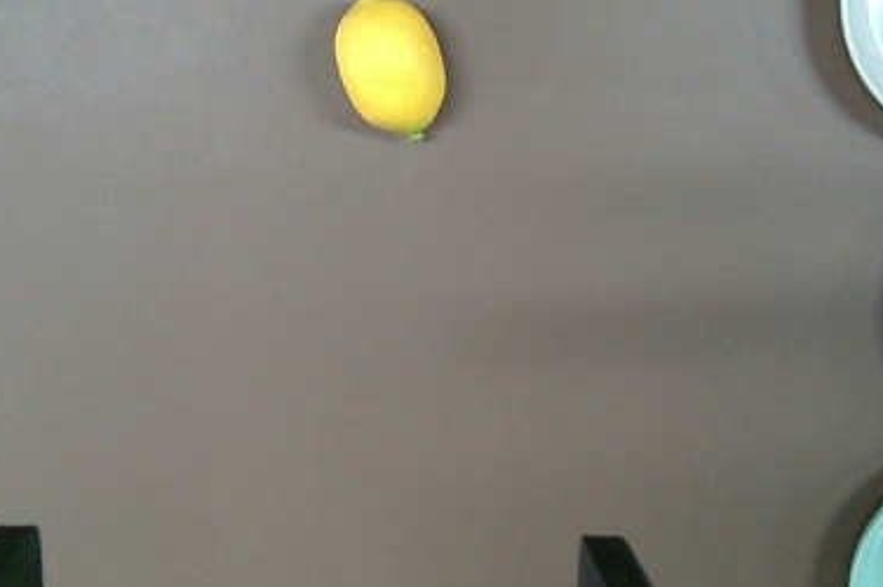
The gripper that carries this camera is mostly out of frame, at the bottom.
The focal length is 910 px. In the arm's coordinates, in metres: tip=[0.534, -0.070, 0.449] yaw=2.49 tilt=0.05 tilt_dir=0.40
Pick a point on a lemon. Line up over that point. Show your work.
Lemon: pixel (391, 62)
Where the gripper would land: (372, 237)
Error right in the picture: about 0.014 m
Error up in the picture: about 0.112 m
Picture right, in the arm's axes = (cos(yaw), sin(yaw)) = (cos(2.49), sin(2.49)) = (-0.795, 0.606)
Picture up, in the arm's axes = (-sin(yaw), cos(yaw)) = (-0.606, -0.795)
Move = error right * picture right + error up * picture up = 0.014 * (-0.795, 0.606) + 0.112 * (-0.606, -0.795) = (-0.079, -0.081) m
Target = tip + move = (0.534, -0.070) + (-0.079, -0.081) = (0.455, -0.151) m
Length of the move = sqrt((-0.079)^2 + (-0.081)^2) = 0.113 m
Lined up before the move (within 0.02 m)? 0.113 >= 0.02, so no
